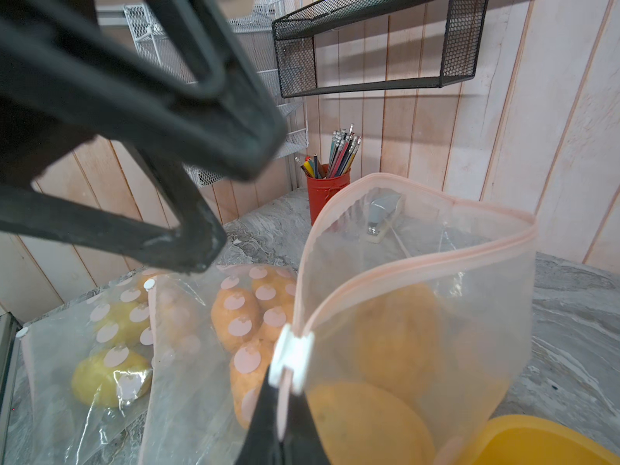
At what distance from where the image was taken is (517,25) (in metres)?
0.40

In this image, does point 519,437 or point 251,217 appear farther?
point 251,217

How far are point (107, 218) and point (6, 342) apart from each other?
594mm

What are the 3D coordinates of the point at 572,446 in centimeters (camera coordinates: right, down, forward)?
(17.1, 13.1, 19.3)

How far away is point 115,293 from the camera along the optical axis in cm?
34.9

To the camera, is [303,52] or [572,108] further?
[303,52]

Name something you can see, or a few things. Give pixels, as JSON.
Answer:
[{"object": "potatoes", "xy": [397, 341]}, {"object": "upright zipper bag", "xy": [489, 281]}, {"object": "white slider", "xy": [290, 355]}]

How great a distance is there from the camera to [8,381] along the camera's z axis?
0.33m

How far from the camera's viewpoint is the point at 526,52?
40.7 centimetres

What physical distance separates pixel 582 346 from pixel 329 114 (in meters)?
0.60

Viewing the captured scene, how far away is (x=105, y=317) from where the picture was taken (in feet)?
1.04

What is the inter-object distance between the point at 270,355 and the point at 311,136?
626 millimetres

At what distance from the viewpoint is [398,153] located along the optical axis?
0.59 m

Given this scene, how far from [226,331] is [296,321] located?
0.25 meters

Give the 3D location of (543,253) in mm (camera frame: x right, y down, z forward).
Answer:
(376, 32, 467)

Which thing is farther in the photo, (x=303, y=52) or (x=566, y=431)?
(x=303, y=52)

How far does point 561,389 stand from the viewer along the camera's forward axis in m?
0.29

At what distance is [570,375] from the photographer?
0.30m
